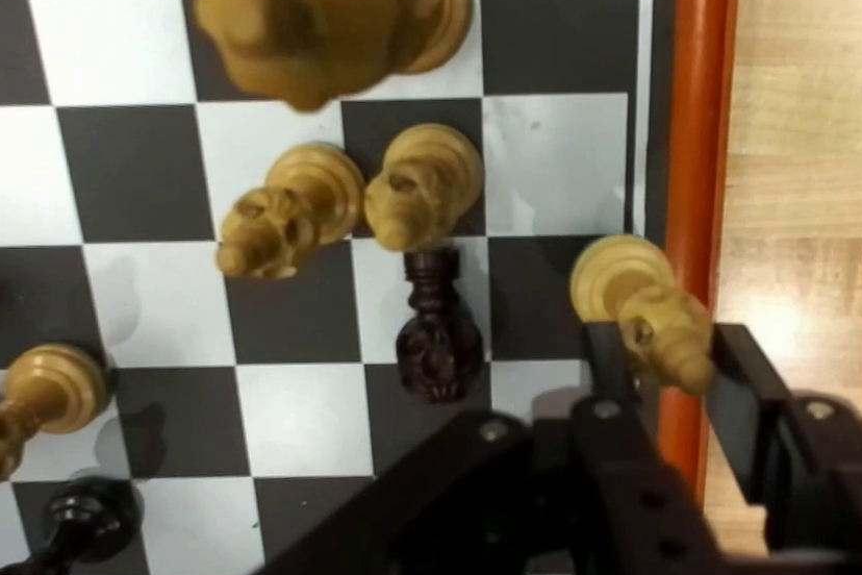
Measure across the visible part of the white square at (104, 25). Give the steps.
Real size ≈ 4.1 cm
Edge pixels: (37, 35), (183, 14)
Apparent size = √((183 − 37)² + (35 − 14)²) = 148 px
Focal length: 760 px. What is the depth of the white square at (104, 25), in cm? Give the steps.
Depth = focal length × real size / apparent size = 760 × 4.1 / 148 = 21.1 cm
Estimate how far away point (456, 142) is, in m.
0.208
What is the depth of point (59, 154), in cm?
21.9
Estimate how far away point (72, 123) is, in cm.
21.6
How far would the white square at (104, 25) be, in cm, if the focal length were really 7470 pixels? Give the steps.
Depth = focal length × real size / apparent size = 7470 × 4.1 / 148 = 206.9 cm
